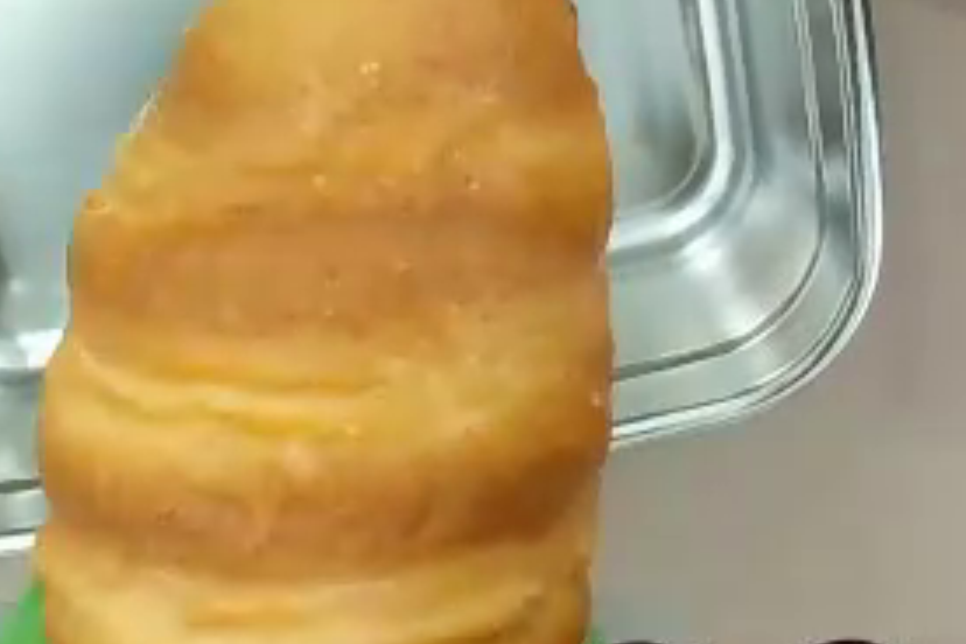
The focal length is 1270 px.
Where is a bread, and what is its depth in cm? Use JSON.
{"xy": [323, 414], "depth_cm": 9.6}
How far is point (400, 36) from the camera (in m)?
0.10
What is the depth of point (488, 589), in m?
0.10
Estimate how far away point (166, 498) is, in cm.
9.7
